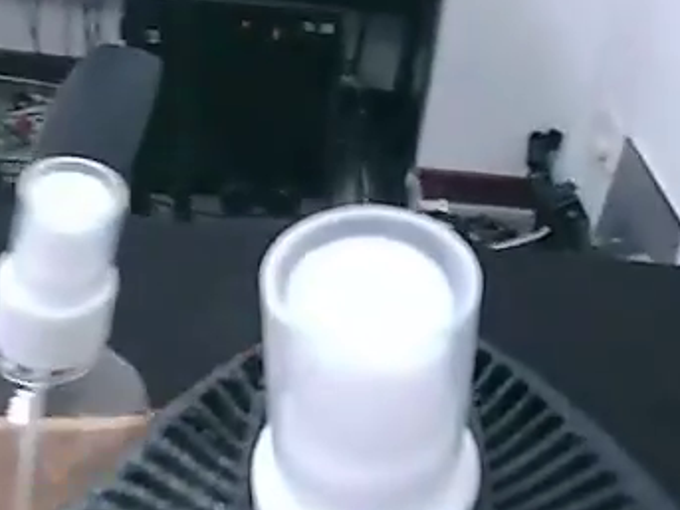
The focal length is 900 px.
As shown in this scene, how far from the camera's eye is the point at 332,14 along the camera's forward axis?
182.7 centimetres

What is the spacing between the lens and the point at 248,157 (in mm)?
1912

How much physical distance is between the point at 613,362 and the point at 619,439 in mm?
42

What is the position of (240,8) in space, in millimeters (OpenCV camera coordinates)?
(-194, -482, 1767)

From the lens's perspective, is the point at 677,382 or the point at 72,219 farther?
the point at 677,382

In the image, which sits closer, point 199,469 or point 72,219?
point 199,469

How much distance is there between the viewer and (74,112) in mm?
729

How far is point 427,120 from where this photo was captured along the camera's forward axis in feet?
6.54

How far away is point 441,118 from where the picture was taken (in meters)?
1.98

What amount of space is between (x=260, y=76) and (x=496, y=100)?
1.675 ft

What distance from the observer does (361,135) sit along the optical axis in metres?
2.07

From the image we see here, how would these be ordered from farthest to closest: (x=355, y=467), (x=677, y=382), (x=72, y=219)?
(x=677, y=382) > (x=72, y=219) > (x=355, y=467)

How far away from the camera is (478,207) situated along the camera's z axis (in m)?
1.90

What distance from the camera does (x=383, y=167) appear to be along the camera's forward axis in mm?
2015

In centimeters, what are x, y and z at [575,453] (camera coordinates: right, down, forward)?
(2.6, 2.2, 9.9)

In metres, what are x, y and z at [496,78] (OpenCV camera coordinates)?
(0.337, -0.381, 1.906)

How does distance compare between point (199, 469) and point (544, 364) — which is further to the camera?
point (544, 364)

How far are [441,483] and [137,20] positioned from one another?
1.31m

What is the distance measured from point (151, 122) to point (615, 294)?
0.47 meters

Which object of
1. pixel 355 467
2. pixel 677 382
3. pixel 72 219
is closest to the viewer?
pixel 355 467

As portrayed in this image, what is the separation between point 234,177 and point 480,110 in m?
0.55

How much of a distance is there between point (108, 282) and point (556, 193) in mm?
1626

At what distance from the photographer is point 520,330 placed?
1.237 ft
